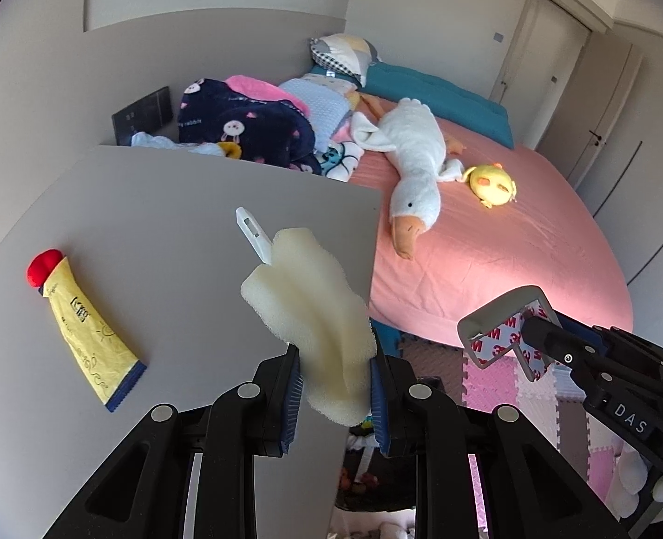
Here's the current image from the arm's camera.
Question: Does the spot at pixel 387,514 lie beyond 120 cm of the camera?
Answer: no

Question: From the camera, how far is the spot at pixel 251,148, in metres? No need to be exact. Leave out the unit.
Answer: 0.47

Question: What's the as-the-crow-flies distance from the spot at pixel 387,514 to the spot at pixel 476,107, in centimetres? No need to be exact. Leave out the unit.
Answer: 207

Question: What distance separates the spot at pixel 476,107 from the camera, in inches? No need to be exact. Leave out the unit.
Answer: 57

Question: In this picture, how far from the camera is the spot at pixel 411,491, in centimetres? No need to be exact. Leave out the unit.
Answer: 59

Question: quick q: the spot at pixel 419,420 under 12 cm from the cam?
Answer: yes

